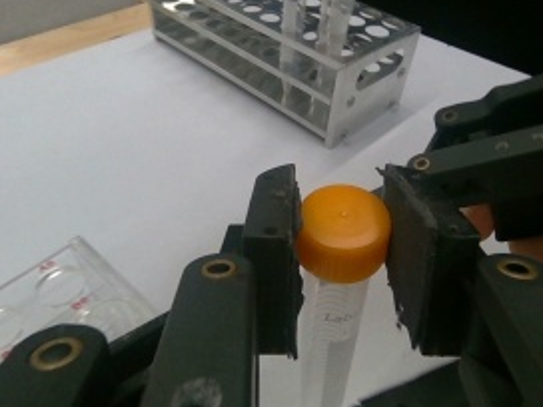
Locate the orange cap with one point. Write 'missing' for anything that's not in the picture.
<346, 232>

